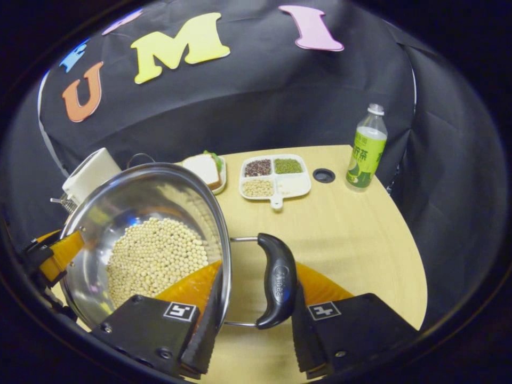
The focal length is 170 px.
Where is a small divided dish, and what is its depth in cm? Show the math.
Position in the image: (290, 184)
Edges: (238, 185), (310, 179)
Size in the image = sqrt((310 - 238)^2 + (185 - 179)^2) = 72 px
Actual size: about 16.6 cm
Distance from the camera = focal length * actual size / size in the image = 170 * 16.6 / 72 = 39.2 cm
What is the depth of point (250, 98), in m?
0.481
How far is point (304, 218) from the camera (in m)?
0.315
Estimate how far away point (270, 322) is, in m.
0.073
